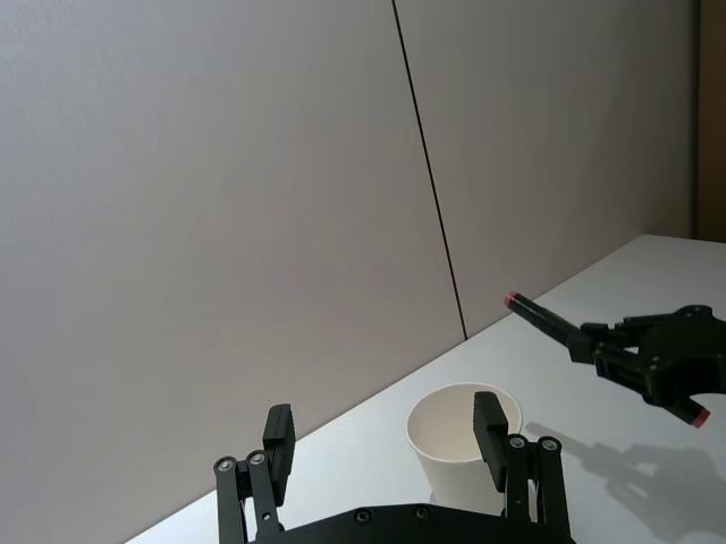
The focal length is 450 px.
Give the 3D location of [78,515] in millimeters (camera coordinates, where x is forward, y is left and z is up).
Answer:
(420, 271, -237)

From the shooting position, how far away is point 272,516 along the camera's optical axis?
0.469ft

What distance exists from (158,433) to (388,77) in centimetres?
45.0

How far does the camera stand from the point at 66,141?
0.369 m

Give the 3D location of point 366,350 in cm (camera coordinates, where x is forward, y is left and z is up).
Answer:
(54.7, -0.3, -10.4)

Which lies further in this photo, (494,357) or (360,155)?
(494,357)

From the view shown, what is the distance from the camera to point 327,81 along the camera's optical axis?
0.468 meters

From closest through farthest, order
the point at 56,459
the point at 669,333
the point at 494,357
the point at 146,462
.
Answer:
the point at 669,333, the point at 56,459, the point at 146,462, the point at 494,357

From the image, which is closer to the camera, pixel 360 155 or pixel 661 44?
pixel 360 155

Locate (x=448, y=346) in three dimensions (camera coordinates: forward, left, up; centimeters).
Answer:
(60.8, -11.4, -11.0)

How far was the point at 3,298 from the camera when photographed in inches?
14.43

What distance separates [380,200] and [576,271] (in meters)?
0.388

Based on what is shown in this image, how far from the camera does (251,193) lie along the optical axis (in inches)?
17.71

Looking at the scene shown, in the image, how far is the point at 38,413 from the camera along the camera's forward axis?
1.283 ft

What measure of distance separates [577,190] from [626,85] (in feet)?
0.614

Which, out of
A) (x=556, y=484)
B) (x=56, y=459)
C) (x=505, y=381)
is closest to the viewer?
(x=556, y=484)

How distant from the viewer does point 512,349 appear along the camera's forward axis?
0.575m

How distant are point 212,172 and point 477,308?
0.390 m

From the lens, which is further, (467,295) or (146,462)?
(467,295)

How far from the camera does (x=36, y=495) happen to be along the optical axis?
0.401 m

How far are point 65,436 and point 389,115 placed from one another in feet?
1.504

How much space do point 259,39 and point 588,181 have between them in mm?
527

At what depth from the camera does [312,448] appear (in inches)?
19.76
